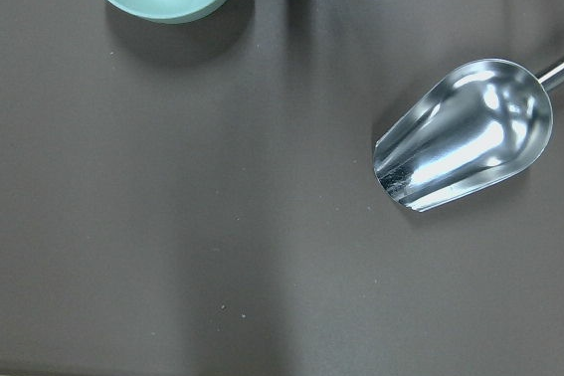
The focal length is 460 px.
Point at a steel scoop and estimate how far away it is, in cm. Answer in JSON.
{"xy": [480, 126], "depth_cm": 37.5}
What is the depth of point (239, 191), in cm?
40.2
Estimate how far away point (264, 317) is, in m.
0.39
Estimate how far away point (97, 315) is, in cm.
39.5
